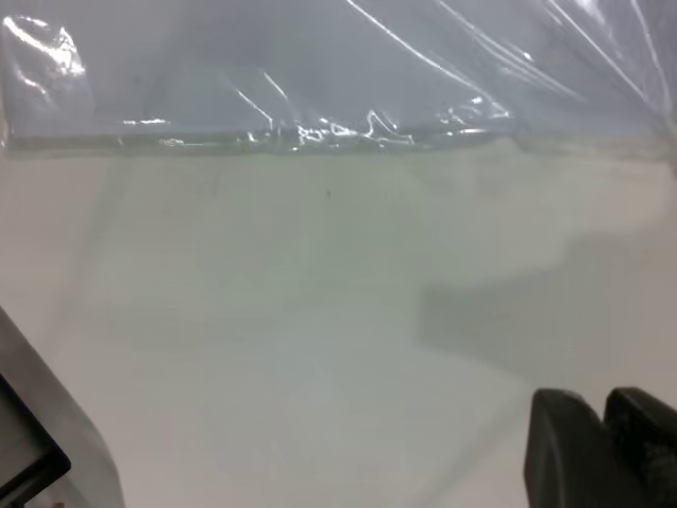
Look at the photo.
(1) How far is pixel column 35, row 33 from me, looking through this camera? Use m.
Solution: 0.237 m.
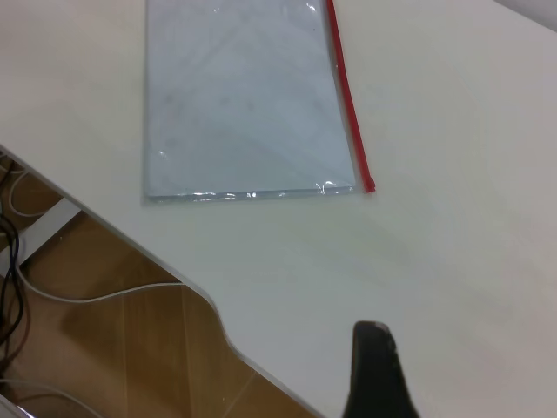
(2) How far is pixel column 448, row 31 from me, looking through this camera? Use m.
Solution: 0.685 m.
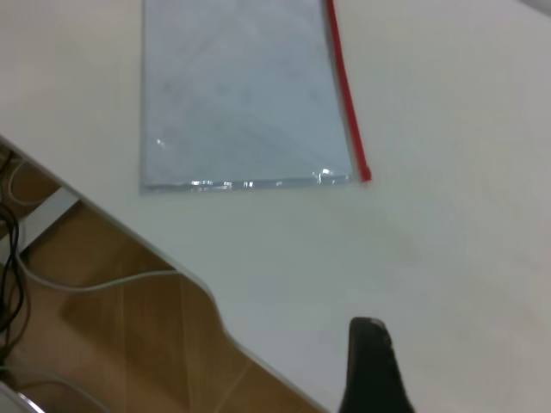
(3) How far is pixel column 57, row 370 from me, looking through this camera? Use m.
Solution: 1.220 m.
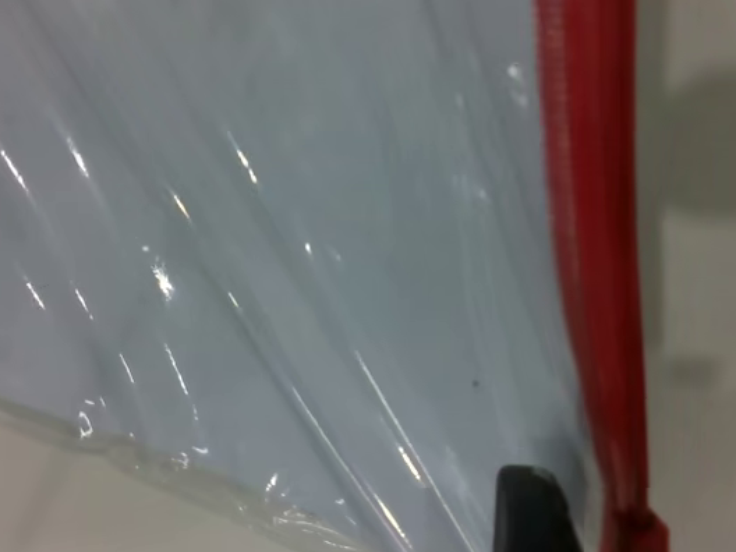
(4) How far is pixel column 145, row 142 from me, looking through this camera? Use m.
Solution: 0.210 m.
